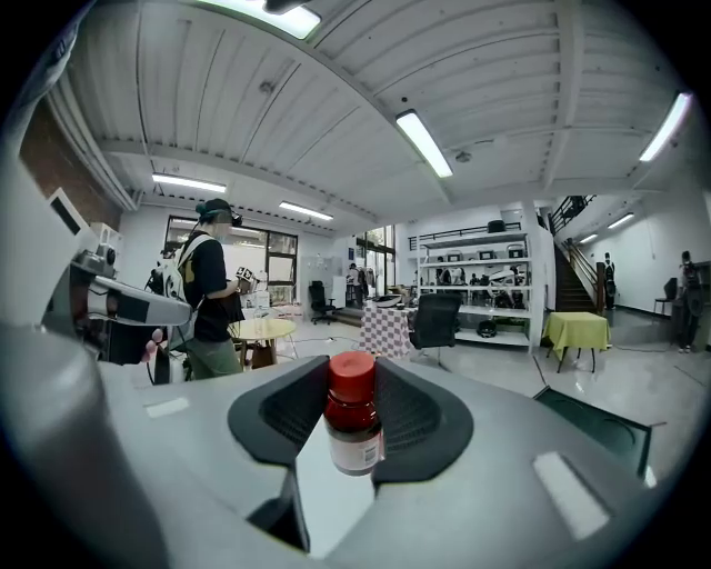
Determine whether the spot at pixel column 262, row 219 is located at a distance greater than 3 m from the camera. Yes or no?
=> Yes.
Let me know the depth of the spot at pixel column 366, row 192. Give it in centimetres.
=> 323.1 cm.
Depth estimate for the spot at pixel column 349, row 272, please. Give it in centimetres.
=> 574.0 cm.
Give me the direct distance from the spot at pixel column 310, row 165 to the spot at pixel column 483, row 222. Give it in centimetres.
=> 652.7 cm.
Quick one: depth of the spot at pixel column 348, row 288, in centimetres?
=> 590.4 cm.
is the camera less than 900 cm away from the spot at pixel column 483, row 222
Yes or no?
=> Yes.
